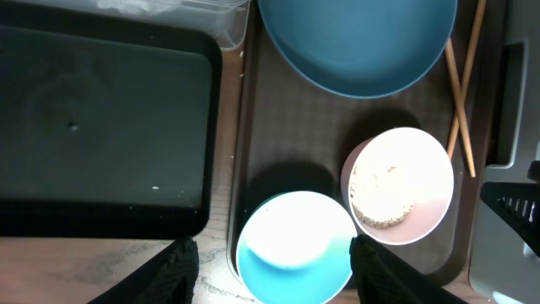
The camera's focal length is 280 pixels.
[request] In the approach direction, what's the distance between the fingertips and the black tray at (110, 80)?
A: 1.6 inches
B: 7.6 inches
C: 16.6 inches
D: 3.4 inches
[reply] B
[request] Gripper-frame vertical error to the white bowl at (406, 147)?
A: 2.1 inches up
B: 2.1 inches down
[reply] B
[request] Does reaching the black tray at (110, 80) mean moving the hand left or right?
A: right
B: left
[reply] B
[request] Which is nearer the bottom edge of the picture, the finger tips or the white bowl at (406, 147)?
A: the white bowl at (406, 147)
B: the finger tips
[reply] B
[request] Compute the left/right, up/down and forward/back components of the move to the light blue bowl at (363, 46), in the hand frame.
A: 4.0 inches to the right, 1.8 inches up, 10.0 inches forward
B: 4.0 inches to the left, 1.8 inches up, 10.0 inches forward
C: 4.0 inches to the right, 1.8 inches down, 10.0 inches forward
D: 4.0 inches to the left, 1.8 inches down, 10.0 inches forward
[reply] A
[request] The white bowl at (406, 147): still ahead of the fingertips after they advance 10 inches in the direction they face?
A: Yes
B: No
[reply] B
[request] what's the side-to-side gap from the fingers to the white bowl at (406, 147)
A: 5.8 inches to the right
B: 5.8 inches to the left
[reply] A
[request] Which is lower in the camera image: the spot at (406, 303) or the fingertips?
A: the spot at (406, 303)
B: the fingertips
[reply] A
